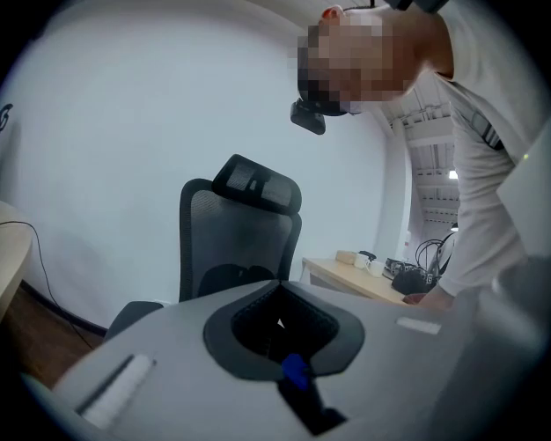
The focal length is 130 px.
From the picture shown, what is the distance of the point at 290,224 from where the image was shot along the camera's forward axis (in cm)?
57.2

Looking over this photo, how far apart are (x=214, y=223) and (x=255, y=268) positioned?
23.9 cm

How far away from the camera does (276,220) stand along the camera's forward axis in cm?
53.8

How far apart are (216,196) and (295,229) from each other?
0.35 metres

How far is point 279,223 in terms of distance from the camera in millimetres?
546

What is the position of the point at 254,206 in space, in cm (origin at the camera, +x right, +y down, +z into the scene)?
(-7.6, -5.2, 48.5)

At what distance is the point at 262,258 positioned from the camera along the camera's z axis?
20.66 inches

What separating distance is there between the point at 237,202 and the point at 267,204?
11.2 cm

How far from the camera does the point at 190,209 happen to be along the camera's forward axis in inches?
15.01

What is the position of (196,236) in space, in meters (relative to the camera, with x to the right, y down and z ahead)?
(-0.259, 0.052, 0.398)

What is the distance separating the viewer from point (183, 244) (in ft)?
1.21

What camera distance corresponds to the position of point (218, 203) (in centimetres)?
42.8

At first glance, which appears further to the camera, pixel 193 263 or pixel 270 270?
pixel 270 270

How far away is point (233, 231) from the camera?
465mm

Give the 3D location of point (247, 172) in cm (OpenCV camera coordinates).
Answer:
(-9.4, -16.4, 42.9)

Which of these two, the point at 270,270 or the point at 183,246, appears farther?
the point at 270,270

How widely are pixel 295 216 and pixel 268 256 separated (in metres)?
0.21

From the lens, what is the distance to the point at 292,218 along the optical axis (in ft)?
1.88

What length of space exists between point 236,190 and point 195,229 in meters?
0.19

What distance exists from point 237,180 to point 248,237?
20.9 cm
